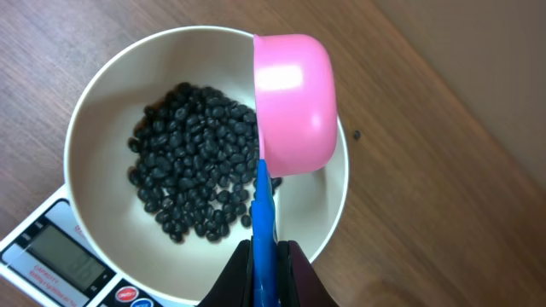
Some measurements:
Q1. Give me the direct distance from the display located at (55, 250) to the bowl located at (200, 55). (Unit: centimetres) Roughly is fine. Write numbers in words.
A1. seventeen centimetres

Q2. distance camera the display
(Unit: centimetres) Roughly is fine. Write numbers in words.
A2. twenty centimetres

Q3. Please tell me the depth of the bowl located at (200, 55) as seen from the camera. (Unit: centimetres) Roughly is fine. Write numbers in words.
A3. twenty centimetres

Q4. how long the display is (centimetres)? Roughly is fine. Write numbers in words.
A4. five centimetres

